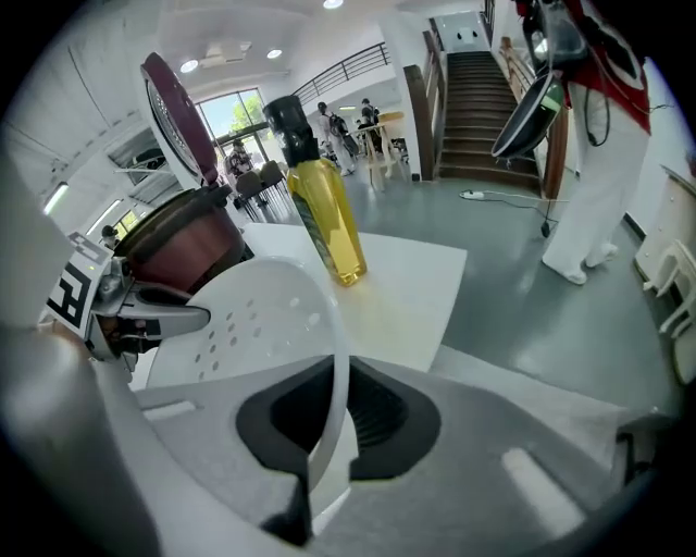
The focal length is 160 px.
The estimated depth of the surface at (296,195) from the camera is 13.6 cm.
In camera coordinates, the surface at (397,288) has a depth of 18.4 cm.
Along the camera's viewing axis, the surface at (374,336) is 15.3 cm out.
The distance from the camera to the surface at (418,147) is 145.7 cm.
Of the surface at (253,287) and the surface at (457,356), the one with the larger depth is the surface at (457,356).
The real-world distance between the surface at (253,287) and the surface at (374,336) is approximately 13.6 cm.
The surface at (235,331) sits 16.2 cm from the camera.
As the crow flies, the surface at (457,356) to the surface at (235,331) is 70.7 cm.
